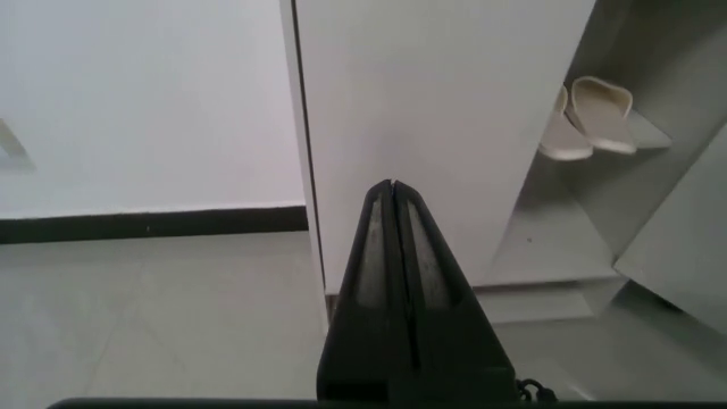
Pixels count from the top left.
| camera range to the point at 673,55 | 56.7 centimetres |
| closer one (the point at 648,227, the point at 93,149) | the point at 648,227 |
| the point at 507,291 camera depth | 79.6 centimetres |
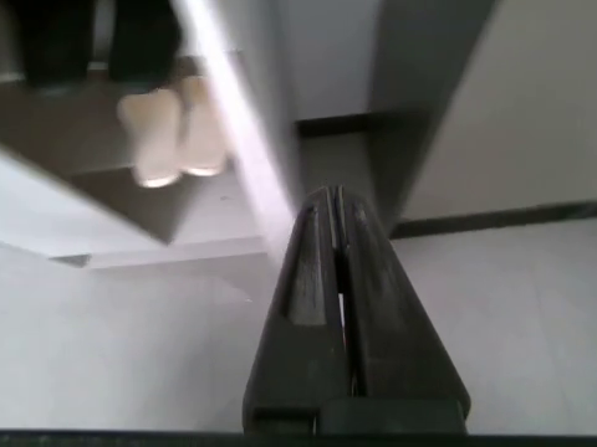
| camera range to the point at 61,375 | 100.9 centimetres |
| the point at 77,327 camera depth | 102.5 centimetres |
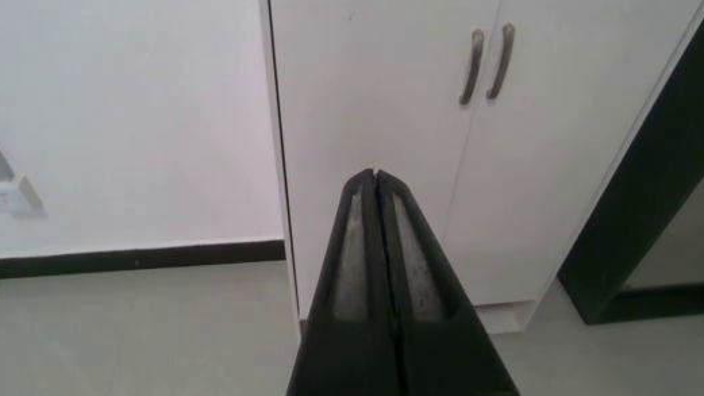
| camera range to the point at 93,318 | 112.0 centimetres |
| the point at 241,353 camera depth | 107.8 centimetres |
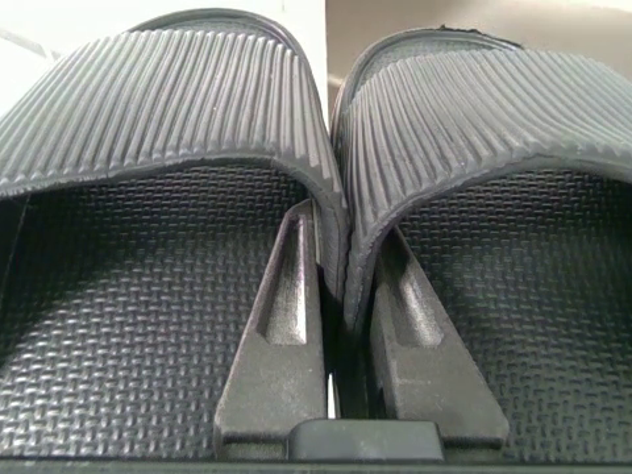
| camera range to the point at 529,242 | 12.0 centimetres |
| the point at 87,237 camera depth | 10.8 centimetres |
